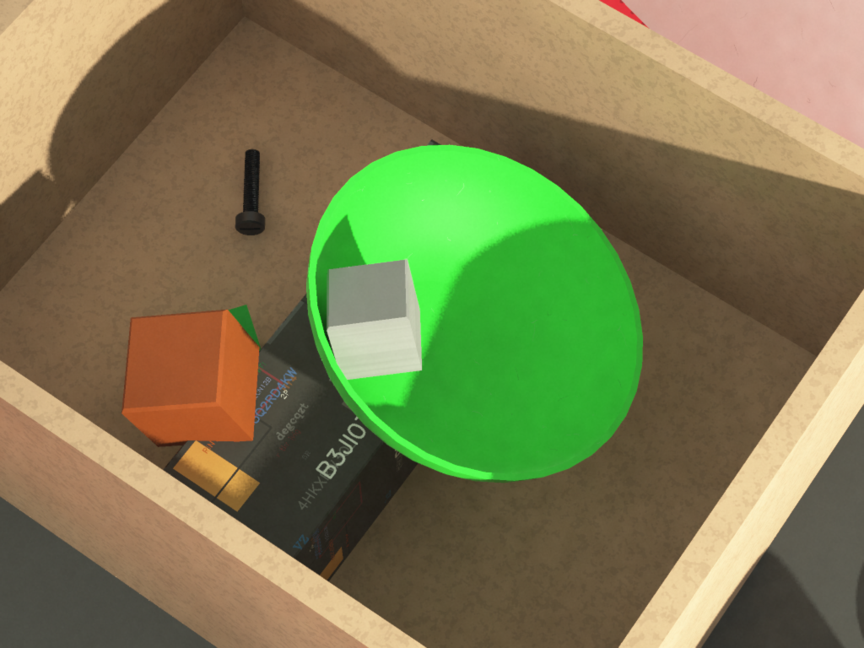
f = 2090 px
Looking at this photo, would you say the bolt located at (250, 213) is nearer to the camera than the point at (93, 474)? Write 1 for yes and 0 for no.
0

Tell me if the cube located at (374, 319) is farther away than the point at (360, 70). Write 1 for yes and 0 for no.
0

Check which of the bowl located at (486, 314) and the point at (828, 127) is farther from the camera.
point at (828, 127)

depth of the point at (698, 230)
[mm] Number only.
1006

The point at (209, 332) and the point at (145, 311): which one is nearer to the camera?
point at (209, 332)

How distant is the bowl located at (486, 314) from the bolt located at (250, 213) (mm)? Number only.
161

